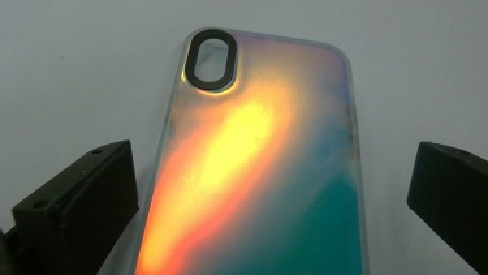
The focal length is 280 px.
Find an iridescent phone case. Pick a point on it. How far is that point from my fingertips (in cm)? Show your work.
Where the fingertips would meet: at (267, 152), depth ≈ 11.2 cm
Iridescent phone case: at (254, 237), depth ≈ 9.4 cm
Ahead = object depth - fingertip depth = 9.4 - 11.2 = -1.8 cm
Right of the fingertips ≈ -0.6 cm
Down from the fingertips ≈ 2.8 cm
Distance = √(ahead² + right² + down²) = √((-1.8)² + (-0.6)² + 2.8²) = 3.4 cm
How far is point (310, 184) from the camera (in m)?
0.10
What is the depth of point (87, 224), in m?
0.06
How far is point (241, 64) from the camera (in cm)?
12.2
